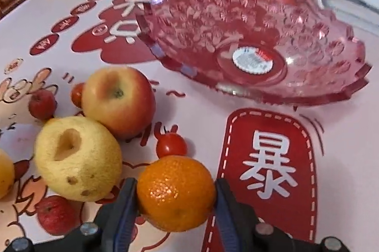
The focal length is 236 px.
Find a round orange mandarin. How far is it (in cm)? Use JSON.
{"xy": [175, 194], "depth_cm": 10.0}
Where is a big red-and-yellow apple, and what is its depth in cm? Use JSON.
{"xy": [119, 102], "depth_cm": 19.3}
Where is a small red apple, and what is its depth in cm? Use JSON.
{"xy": [57, 213], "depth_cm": 15.7}
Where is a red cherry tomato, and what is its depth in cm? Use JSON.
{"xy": [171, 145], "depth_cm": 19.6}
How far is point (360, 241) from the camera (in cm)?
14.6
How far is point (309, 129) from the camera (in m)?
0.23
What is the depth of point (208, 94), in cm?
25.9
